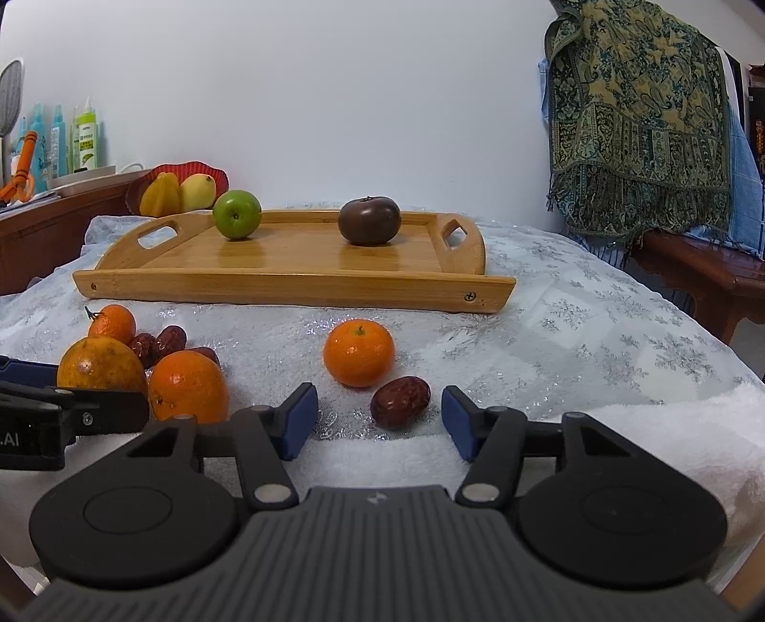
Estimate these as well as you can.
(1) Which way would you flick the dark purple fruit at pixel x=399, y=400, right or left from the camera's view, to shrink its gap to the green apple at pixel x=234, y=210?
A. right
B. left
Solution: B.
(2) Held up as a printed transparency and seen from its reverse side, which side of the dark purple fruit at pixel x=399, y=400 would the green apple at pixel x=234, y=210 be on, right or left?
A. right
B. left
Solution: A.
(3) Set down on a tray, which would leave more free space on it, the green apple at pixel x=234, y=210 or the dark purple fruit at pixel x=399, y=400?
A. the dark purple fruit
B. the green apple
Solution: A.
